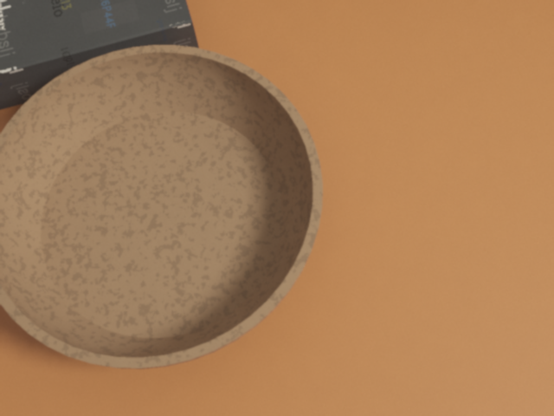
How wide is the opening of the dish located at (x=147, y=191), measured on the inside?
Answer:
Around 12 cm
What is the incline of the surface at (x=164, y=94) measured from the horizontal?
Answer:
Around 55°
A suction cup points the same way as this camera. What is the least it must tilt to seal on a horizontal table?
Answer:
Around 23°
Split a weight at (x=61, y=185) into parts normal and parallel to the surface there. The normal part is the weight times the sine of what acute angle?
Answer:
Around 90°
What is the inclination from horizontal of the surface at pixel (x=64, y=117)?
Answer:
Around 62°
